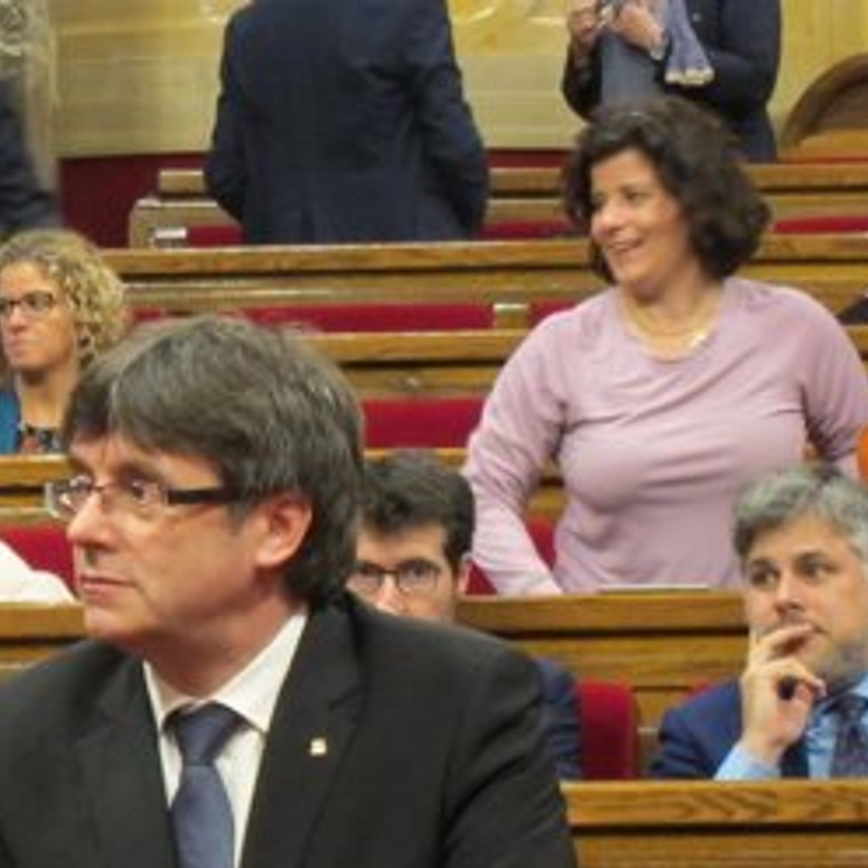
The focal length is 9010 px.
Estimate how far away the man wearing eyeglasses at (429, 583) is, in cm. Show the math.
Endpoints: (391, 451), (569, 779)
True size ~ 41.5 cm
Size in the image = sqrt((569 - 391)**2 + (779 - 451)**2) = 373 px
Depth = focal length * true size / size in the image = 9010 * 41.5 / 373 = 1002.5 cm
